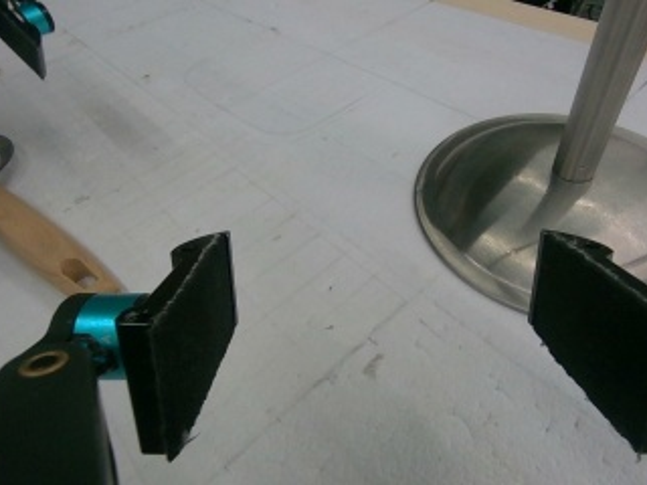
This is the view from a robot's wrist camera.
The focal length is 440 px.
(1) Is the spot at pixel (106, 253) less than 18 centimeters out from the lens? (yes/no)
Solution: No.
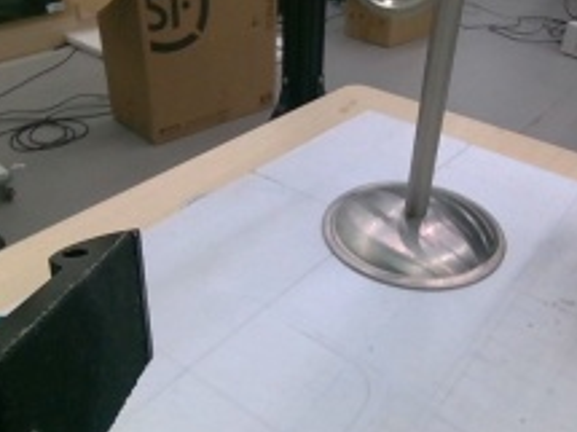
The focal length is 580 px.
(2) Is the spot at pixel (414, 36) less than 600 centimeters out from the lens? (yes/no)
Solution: Yes.
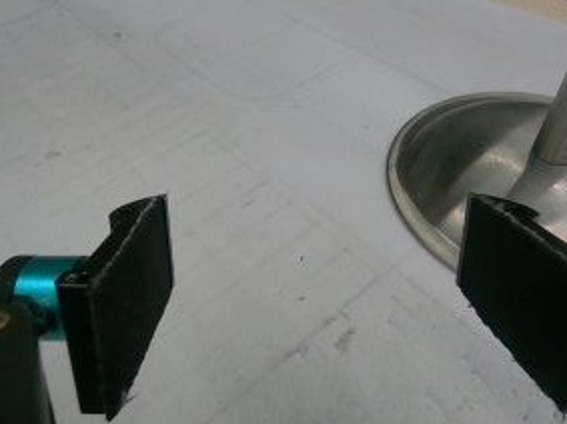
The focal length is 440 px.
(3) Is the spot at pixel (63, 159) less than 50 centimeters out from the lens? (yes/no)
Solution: Yes.
